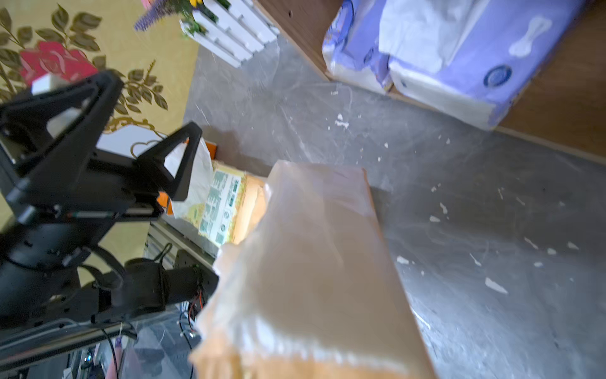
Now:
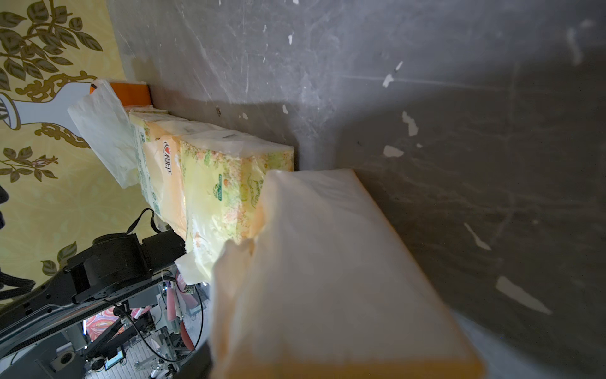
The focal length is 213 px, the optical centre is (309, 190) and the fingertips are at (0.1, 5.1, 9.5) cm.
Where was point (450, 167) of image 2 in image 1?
[462, 228]
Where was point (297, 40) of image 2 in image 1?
[383, 161]
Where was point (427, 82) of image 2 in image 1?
[454, 194]
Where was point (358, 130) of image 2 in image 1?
[415, 207]
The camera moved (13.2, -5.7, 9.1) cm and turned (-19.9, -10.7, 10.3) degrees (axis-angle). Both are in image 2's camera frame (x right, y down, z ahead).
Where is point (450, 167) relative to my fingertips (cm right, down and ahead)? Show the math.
Same point in image 1: (462, 228)
Lens distortion: small
Corrected for the turn = (462, 228) rotated by (19.9, 10.7, -10.3) degrees = (536, 115)
Shift in x = 536 - 450 = 86 px
Pixels from centre = 536 - 309 = 227 px
Depth = (focal length × move right - pixels from centre × move ahead) / shift = (213 × 13.2 - 227 × 9.1) / 86 = (2811.6 - 2065.7) / 86 = 745.9 / 86 = 8.7 cm
Right of the camera = (x - centre x) × depth / focal length = (450 - 309) × 8.7 / 213 = 5.8 cm
Down from the camera = (y - centre y) × depth / focal length = (167 - 190) × 8.7 / 213 = -0.9 cm
Offset = (right, down, depth) - fingertips = (5.8, -0.9, 8.7) - (0.1, 5.1, 9.5) = (5.7, -6.0, -0.8) cm
Between the fingers? no
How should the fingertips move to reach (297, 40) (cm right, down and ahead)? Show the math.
Same point in image 1: (383, 161)
Lens distortion: small
Corrected for the turn = (383, 161) rotated by (19.9, 10.7, -10.3) degrees = (430, 50)
Shift in x = 430 - 297 = 133 px
Pixels from centre = 430 - 309 = 121 px
Depth = (focal length × move right - pixels from centre × move ahead) / shift = (213 × 13.2 - 121 × 9.1) / 133 = (2811.6 - 1101.1) / 133 = 1710.5 / 133 = 12.9 cm
Right of the camera ≈ -0.8 cm
Down from the camera ≈ -8.5 cm
Offset = (right, down, depth) - fingertips = (-0.8, -8.5, 12.9) - (0.1, 5.1, 9.5) = (-0.9, -13.6, 3.4) cm
Between the fingers? no
